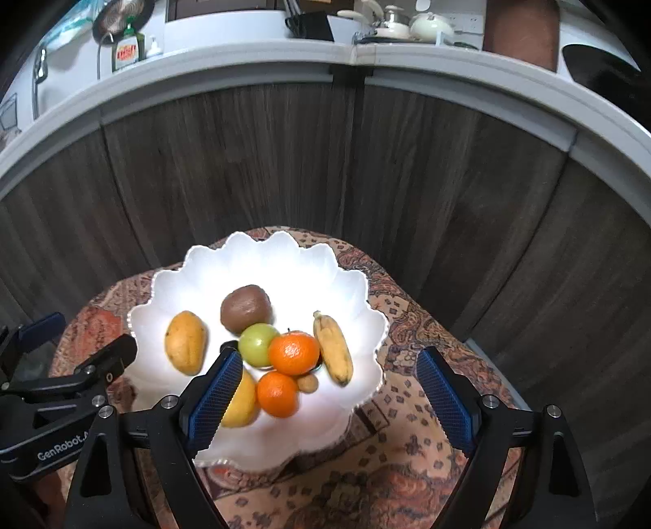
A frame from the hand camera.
Along the camera's viewing axis, the banana at 333,353 is 24.2 cm out.
The straight-line distance between the white scalloped bowl at 346,293 and the small brown fruit at 306,383 is 11.1 cm.
Measured from the camera, the white scalloped bowl at 346,293 is 28.9 cm away.
The distance separating pixel 447,106 and the banana at 333,353 is roughly 33.1 cm.
Of the pair the small brown fruit at 306,383 and pixel 284,298, the one farther out is pixel 284,298.
